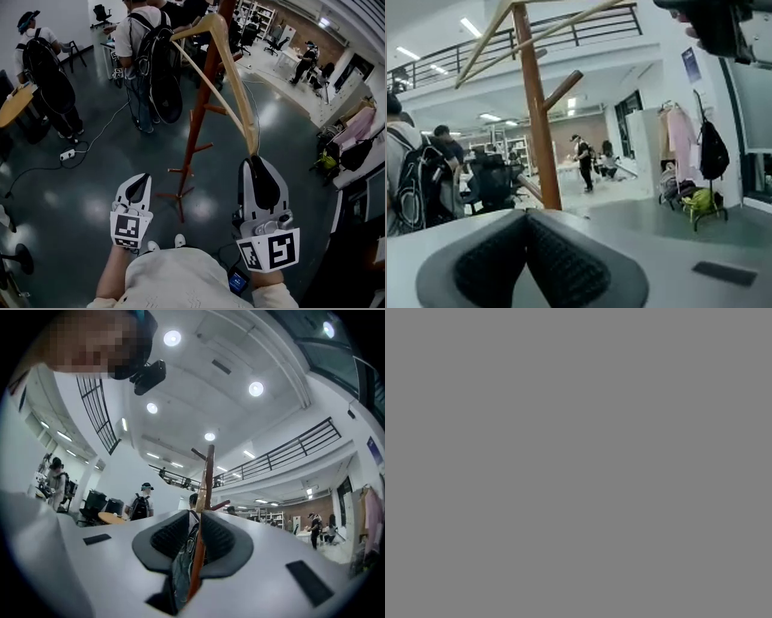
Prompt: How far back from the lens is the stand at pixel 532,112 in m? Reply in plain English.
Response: Close to 0.33 m.

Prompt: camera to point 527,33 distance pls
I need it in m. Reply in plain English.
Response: Close to 0.31 m.

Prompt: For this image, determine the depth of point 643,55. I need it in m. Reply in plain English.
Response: About 3.56 m.

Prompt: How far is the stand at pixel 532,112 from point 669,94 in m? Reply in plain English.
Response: roughly 4.12 m

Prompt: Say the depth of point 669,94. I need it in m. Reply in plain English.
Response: I'd say 3.79 m.

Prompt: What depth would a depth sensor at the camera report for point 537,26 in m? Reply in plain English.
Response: Maybe 3.79 m.

